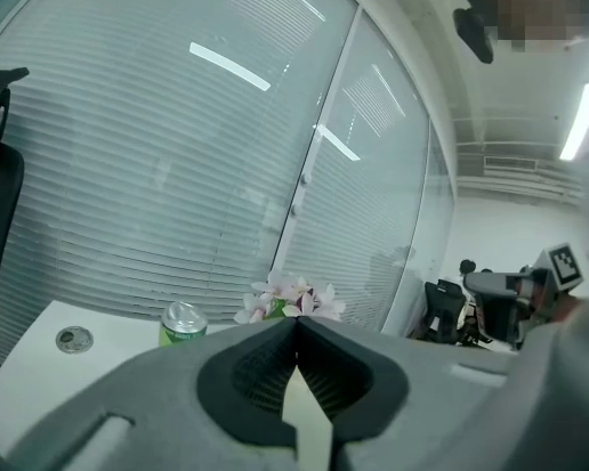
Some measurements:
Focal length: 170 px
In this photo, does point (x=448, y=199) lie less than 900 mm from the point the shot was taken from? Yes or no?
no
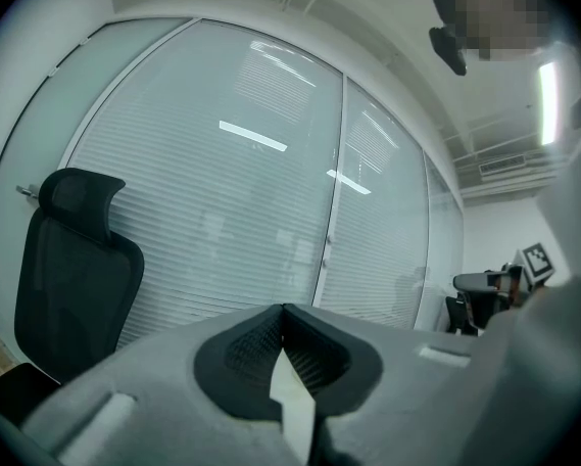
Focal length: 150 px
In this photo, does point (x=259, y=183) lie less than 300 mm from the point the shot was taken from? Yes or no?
no
